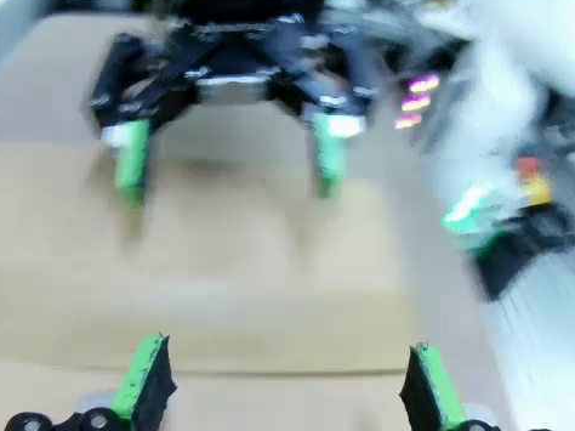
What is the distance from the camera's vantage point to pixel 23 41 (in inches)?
22.62

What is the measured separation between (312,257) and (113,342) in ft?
0.36

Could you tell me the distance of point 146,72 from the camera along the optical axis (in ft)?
0.81

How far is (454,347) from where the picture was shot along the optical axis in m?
0.35

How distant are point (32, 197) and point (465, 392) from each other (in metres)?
0.35

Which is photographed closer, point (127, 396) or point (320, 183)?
point (127, 396)

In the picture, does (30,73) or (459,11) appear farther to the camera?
(459,11)

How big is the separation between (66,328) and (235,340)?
0.08m

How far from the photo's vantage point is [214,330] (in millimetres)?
190

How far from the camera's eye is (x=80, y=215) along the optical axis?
0.22 metres

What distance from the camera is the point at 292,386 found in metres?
0.18

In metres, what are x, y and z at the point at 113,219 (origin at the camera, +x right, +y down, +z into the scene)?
(-0.092, 0.001, 0.222)

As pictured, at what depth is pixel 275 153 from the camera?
48.4cm

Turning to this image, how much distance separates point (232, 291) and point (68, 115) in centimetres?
36.6

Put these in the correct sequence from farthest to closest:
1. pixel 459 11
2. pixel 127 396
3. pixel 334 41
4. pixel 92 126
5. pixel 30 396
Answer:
1. pixel 459 11
2. pixel 92 126
3. pixel 334 41
4. pixel 30 396
5. pixel 127 396

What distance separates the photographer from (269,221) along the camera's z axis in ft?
0.80

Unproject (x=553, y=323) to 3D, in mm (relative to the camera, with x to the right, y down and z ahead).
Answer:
(431, 166, 605)

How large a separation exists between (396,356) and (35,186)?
0.709 ft

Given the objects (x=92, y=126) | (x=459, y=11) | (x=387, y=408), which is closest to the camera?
(x=387, y=408)

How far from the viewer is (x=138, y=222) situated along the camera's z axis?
0.22m

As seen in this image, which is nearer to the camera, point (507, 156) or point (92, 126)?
point (92, 126)

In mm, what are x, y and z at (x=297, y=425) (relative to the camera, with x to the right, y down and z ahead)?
(5, 86, 167)

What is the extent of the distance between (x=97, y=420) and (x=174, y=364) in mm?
85
